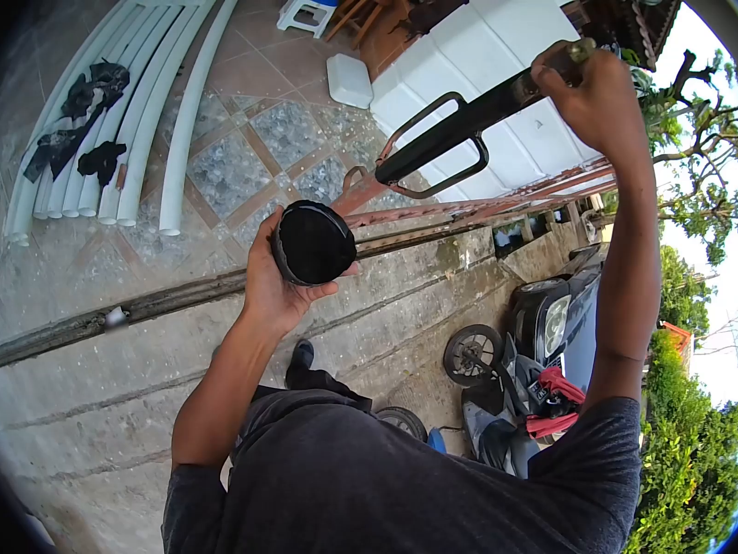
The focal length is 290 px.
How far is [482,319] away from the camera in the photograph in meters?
2.253

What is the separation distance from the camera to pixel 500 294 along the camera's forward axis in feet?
8.253

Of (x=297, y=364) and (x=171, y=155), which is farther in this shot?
(x=297, y=364)

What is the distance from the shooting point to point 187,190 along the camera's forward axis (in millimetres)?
1014

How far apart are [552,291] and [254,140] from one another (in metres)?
2.582

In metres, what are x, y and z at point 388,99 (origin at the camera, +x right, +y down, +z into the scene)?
(0.097, -1.001, 1.381)

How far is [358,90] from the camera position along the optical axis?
1358mm

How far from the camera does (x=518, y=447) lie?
4.505 ft

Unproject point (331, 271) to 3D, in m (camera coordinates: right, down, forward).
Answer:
(-0.036, -0.005, 0.272)

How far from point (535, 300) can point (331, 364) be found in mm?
1877

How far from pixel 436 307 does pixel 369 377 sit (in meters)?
0.694

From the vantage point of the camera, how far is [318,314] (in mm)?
1445

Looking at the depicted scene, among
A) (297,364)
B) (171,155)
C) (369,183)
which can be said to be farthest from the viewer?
(297,364)

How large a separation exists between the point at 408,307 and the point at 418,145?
4.913ft

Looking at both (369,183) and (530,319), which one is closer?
(369,183)

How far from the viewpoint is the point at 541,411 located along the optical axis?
1175 millimetres

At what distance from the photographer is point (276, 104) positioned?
46.79 inches

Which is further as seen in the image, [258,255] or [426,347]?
[426,347]

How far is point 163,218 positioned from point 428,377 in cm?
180.8

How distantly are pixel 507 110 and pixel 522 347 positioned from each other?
220.7cm

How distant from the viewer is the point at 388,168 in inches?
17.10

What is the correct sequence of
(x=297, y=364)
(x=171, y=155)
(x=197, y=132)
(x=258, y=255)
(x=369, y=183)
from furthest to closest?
(x=297, y=364) → (x=197, y=132) → (x=171, y=155) → (x=369, y=183) → (x=258, y=255)

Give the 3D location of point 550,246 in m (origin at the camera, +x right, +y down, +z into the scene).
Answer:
(2.397, -0.382, 3.193)
